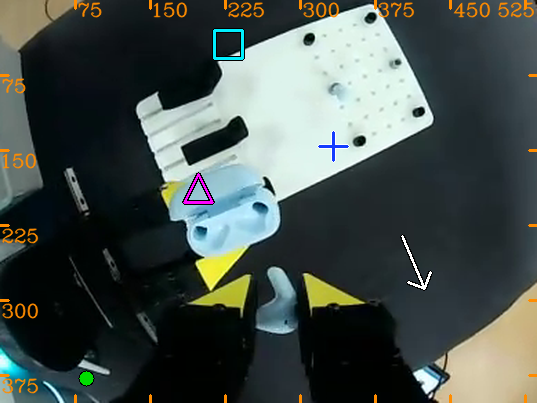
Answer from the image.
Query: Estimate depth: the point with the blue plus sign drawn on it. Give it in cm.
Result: 29.1 cm
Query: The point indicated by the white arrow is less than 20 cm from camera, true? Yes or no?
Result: No
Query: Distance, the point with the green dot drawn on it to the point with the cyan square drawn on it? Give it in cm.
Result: 53.0 cm
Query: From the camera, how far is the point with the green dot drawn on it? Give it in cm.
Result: 34.0 cm
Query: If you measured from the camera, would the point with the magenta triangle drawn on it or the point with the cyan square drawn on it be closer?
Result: The point with the magenta triangle drawn on it
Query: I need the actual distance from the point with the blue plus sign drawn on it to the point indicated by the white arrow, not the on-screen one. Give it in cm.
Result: 21.8 cm
